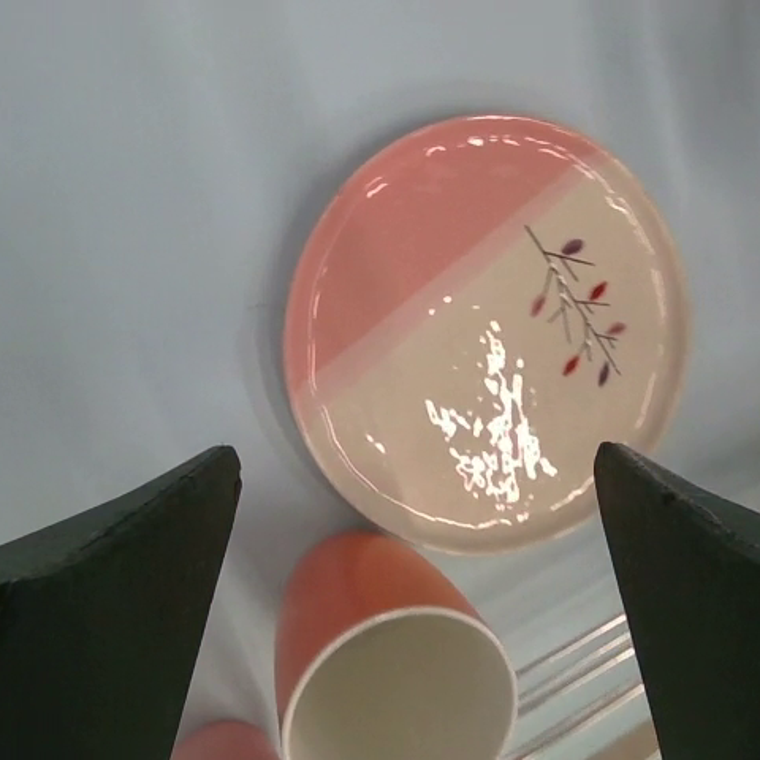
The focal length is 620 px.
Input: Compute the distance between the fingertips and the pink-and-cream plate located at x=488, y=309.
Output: About 6.3 inches.
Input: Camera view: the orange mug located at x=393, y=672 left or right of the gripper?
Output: Left, I think.
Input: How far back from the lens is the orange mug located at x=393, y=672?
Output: Close to 10.9 inches.
